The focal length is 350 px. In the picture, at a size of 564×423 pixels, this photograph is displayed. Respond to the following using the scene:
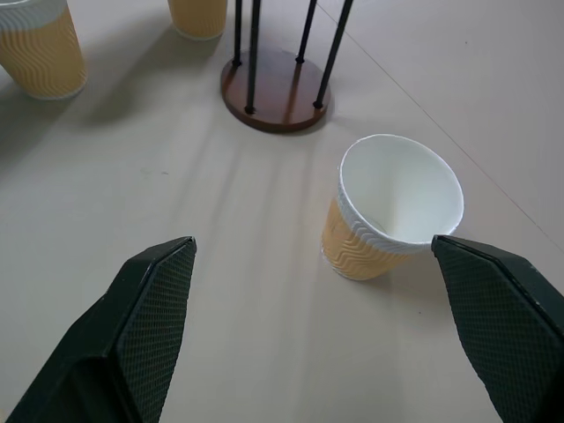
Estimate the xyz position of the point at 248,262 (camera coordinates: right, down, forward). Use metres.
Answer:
(-0.021, 0.036, 0.251)

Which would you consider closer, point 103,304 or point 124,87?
point 103,304

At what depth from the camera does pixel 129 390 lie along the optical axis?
0.06 m

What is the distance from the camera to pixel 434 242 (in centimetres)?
10.3

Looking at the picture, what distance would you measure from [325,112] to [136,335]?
305 millimetres

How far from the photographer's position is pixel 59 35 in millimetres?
254

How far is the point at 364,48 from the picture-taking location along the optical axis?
395 millimetres

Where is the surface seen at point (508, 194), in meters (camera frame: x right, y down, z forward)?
(0.217, -0.016, 0.324)

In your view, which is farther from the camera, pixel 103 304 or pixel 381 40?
pixel 381 40

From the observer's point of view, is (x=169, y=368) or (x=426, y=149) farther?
(x=426, y=149)

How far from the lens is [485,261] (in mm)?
77

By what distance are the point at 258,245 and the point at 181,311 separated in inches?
6.59

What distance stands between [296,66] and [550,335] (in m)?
0.34

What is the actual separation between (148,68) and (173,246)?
296 mm

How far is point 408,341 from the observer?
238 mm

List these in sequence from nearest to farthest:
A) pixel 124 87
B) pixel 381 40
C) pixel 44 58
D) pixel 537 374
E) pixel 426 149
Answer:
pixel 537 374 < pixel 426 149 < pixel 44 58 < pixel 124 87 < pixel 381 40

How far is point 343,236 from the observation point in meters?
0.21

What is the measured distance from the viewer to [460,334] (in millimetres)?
89

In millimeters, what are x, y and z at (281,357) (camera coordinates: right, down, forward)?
(3, 94, 224)

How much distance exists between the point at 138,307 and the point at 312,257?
203mm

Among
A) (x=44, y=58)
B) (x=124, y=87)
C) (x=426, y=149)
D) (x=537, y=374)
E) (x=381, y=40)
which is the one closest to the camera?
(x=537, y=374)

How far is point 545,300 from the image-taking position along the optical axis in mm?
65

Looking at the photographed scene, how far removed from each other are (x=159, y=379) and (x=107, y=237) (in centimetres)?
19.5
